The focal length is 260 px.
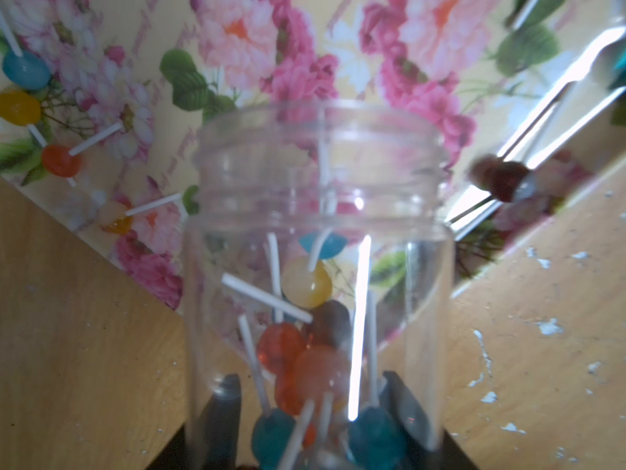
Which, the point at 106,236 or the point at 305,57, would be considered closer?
the point at 305,57

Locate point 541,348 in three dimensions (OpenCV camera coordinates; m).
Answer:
(0.113, 0.053, 0.133)

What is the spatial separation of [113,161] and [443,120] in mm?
145

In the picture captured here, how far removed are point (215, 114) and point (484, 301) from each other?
0.146 m

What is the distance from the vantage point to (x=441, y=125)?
0.102 metres

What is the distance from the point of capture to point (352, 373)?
0.066 m

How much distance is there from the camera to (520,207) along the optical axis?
107 mm

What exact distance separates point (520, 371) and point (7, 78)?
279 millimetres

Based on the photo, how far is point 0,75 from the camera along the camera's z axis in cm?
11.6

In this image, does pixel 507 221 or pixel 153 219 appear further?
pixel 153 219

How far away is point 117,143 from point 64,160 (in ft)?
0.101

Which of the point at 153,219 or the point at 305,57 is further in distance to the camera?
the point at 153,219

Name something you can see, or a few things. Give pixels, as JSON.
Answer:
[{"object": "clear threaded jar", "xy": [319, 170]}]

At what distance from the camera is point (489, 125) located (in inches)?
3.94

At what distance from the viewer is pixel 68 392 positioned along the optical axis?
194 mm

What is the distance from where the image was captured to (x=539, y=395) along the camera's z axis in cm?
14.2

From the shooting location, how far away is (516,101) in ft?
0.317

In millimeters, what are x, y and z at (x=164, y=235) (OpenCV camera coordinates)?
(-76, 0, 132)
